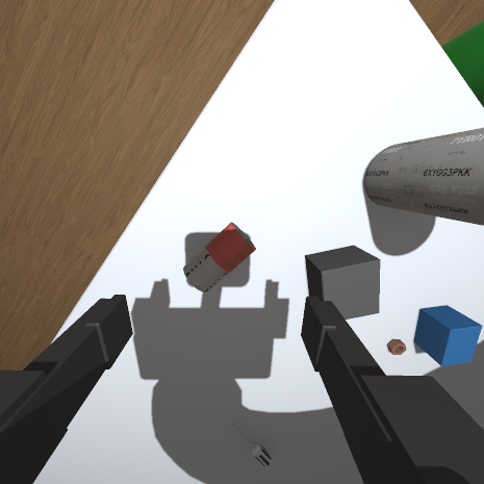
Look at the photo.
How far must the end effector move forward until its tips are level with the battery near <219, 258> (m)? About 0.075 m.
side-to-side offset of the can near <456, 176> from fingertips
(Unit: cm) Right by 12.8 cm.
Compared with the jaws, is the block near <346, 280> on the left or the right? Right.
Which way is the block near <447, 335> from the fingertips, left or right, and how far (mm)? Right by 221 mm.
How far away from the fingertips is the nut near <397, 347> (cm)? About 25.7 cm.
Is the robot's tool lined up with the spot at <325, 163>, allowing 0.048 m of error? No.
